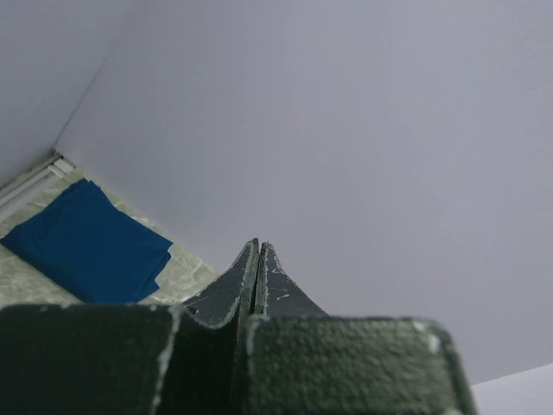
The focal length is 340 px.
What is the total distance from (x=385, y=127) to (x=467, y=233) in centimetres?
28.3

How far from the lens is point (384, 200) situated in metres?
0.656

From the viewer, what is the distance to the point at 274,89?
572 millimetres

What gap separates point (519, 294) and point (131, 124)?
34.94 inches

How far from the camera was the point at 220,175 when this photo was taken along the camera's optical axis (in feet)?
2.251

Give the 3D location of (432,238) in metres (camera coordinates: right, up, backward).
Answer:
(0.320, -0.058, -0.685)

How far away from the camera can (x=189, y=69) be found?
578 mm

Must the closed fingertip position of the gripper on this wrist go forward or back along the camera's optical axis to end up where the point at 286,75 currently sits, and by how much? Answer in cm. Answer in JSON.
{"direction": "forward", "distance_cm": 40.7}

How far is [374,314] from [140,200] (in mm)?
621

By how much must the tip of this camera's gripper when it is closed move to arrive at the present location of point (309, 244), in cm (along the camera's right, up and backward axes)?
(8.2, -5.8, -59.7)

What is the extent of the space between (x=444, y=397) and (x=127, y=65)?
2.237ft

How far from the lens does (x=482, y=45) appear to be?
485mm

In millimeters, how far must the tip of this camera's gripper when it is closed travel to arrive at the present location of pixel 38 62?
455

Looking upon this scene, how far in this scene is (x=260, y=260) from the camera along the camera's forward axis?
0.389ft

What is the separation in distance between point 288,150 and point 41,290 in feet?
1.564

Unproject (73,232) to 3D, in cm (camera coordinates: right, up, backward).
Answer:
(-36.3, -4.0, -60.1)

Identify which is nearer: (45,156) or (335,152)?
(335,152)

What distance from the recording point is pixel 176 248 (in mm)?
783

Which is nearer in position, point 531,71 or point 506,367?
point 531,71

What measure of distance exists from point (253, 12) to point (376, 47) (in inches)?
7.65

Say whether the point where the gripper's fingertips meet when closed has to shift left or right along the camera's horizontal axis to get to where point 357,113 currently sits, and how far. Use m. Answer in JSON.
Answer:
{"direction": "right", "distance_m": 0.145}

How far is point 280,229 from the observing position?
736 millimetres

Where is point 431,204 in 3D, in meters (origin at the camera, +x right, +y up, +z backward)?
(0.299, 0.010, -0.643)

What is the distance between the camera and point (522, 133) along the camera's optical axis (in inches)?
21.38

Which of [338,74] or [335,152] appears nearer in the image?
[338,74]

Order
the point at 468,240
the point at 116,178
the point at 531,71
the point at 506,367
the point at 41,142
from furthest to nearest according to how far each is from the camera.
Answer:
the point at 506,367 > the point at 116,178 > the point at 468,240 > the point at 41,142 > the point at 531,71

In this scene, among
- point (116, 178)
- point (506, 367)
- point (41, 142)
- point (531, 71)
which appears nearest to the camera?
point (531, 71)
